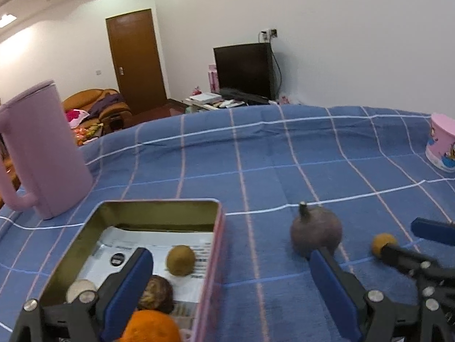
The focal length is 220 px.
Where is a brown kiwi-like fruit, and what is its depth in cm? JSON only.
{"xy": [181, 260], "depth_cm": 18.9}
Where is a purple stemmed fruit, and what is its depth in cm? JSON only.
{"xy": [315, 233], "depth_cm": 17.4}
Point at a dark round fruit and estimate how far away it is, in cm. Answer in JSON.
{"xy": [159, 294], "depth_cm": 15.7}
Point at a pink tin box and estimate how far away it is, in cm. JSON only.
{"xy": [217, 243], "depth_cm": 17.4}
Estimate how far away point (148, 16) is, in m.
3.01
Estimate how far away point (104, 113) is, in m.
2.60
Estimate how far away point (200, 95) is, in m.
2.15
